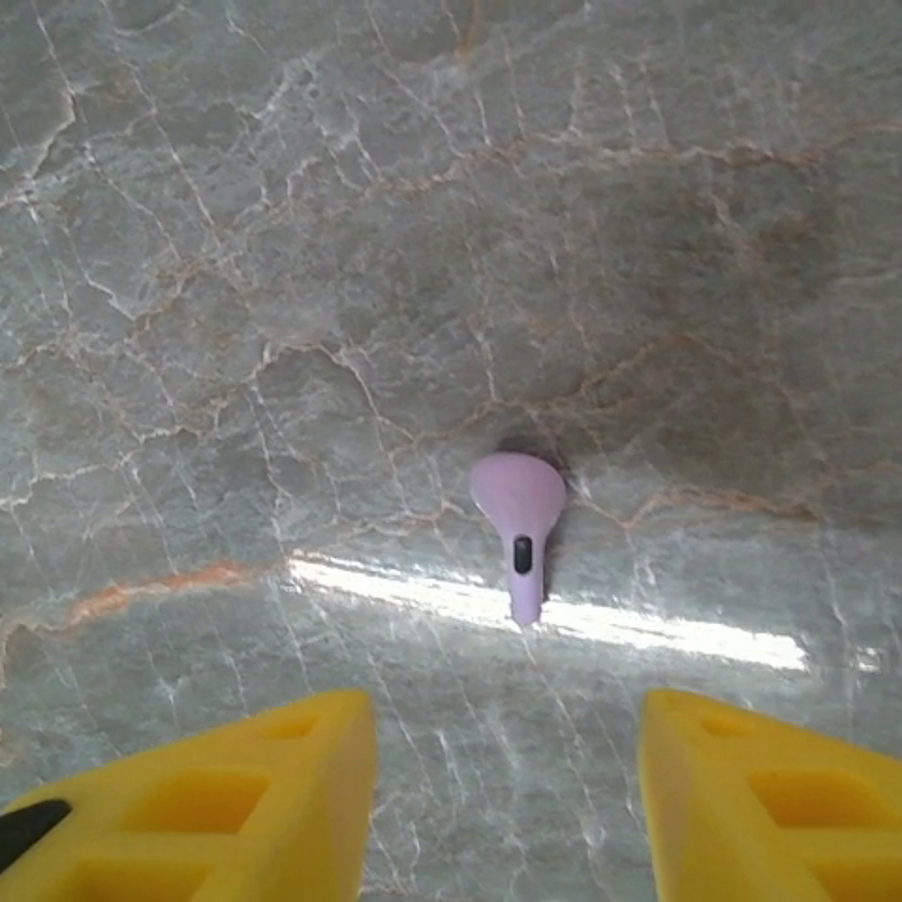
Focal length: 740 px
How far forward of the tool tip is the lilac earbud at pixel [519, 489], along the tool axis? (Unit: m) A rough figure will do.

0.04 metres

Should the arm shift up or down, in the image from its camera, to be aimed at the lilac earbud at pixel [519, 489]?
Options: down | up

up

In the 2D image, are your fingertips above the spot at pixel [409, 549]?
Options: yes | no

no

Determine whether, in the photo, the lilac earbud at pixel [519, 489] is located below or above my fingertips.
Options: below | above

above

